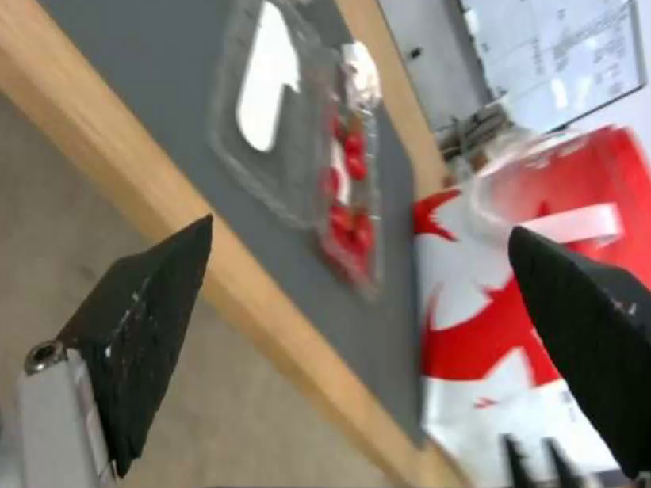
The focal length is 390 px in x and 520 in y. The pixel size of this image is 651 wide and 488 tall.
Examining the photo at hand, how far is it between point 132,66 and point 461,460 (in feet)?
1.472

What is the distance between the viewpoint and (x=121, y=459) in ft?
0.258

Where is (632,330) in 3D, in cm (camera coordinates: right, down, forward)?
(6.0, 1.3, 7.4)

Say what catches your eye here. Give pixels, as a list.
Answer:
- clear box [290, 135]

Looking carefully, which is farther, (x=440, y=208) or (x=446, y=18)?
(x=446, y=18)

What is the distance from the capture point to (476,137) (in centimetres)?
221.3

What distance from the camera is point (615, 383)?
0.258 ft

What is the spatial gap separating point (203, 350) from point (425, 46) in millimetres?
2672

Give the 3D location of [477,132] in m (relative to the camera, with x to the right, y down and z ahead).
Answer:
(0.878, -0.484, 2.219)

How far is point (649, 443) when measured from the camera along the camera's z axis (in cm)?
7.2

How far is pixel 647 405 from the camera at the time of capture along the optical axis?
0.071 meters

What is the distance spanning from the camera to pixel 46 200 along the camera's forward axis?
863 mm

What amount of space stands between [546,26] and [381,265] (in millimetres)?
2875

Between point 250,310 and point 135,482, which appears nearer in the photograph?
point 250,310

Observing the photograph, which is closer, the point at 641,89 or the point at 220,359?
the point at 220,359

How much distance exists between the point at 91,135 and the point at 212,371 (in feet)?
3.280

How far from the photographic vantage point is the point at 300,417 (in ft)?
4.603

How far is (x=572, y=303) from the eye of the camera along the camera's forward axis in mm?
90
